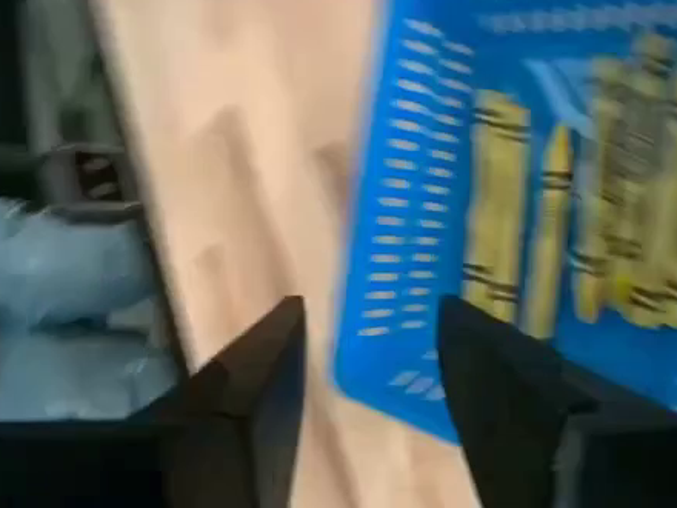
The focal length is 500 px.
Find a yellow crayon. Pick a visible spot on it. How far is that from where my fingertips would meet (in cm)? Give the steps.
Where the fingertips would meet: pixel (379, 315), depth ≈ 10.9 cm
Yellow crayon: pixel (590, 256), depth ≈ 17.7 cm
Ahead = object depth - fingertip depth = 17.7 - 10.9 = 6.8 cm
Right of the fingertips ≈ 8.2 cm
Down from the fingertips ≈ -0.9 cm
Straight-line distance = √(ahead² + right² + down²) = √(6.8² + 8.2² + (-0.9)²) = 10.7 cm
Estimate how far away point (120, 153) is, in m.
0.34
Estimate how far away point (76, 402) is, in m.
0.66
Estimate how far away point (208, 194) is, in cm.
30.5
